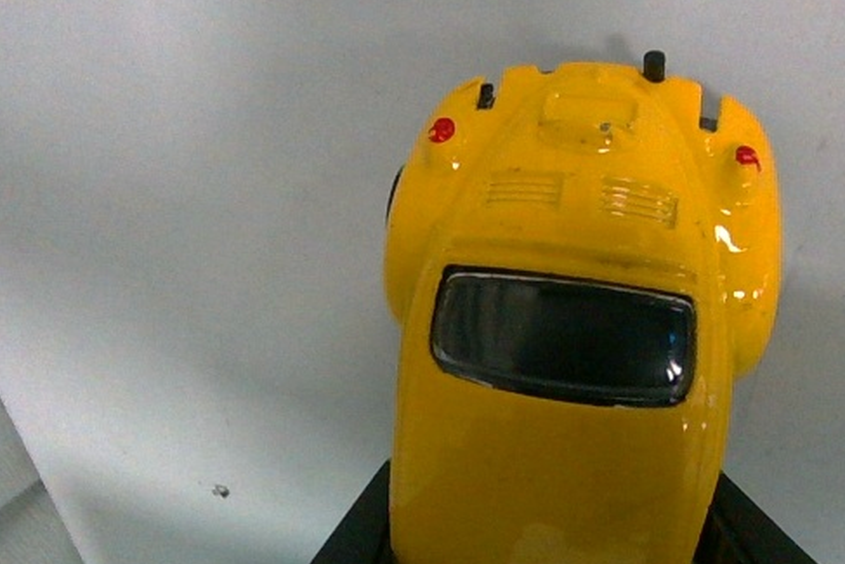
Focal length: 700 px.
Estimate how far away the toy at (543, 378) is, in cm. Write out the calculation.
Real size ≈ 3.5 cm
Edges: (399, 378), (733, 378)
Size in pixels = 733 - 399 = 334 px
Depth = focal length * real size / size in pixels = 700 * 3.5 / 334 = 7.3 cm
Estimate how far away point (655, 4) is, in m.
0.091
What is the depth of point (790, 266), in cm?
10.2
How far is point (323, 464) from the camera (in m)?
0.170
